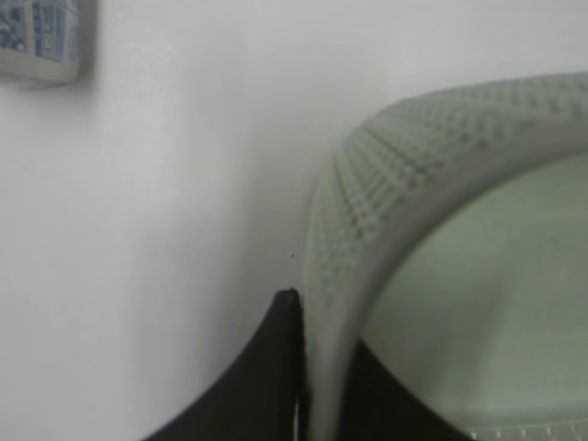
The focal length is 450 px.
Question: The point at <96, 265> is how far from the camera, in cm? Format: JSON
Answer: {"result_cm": 21.3}

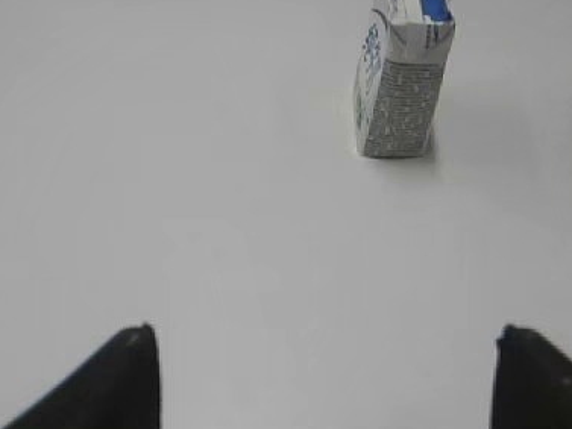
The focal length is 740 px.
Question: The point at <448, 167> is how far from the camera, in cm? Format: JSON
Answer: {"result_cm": 46.2}

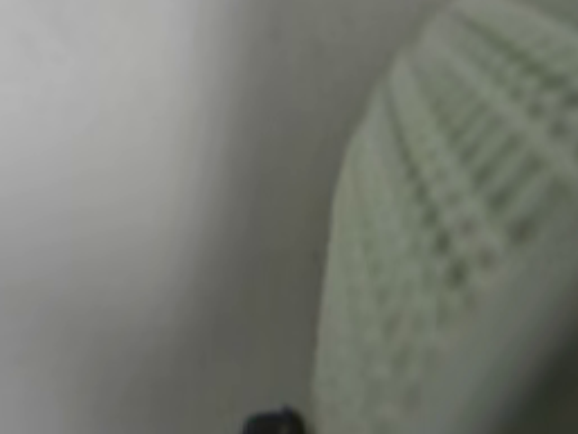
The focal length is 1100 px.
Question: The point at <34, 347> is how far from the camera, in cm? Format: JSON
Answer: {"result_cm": 16.3}

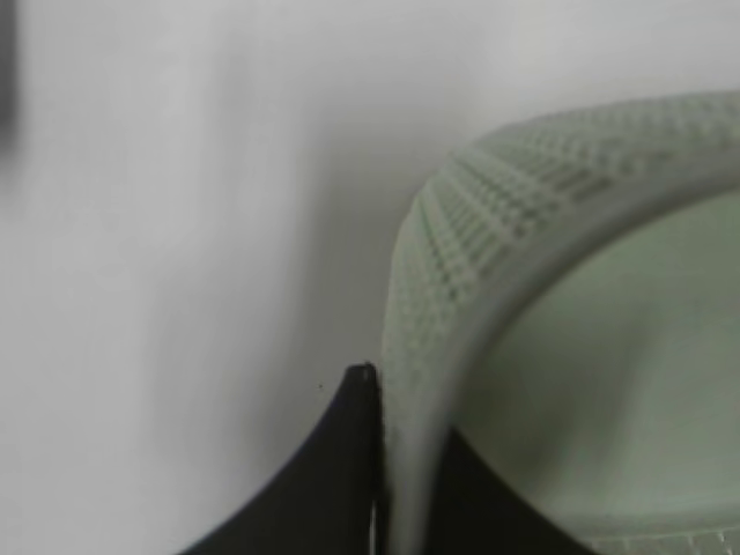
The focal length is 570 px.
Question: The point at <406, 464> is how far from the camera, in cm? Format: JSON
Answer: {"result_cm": 8.4}

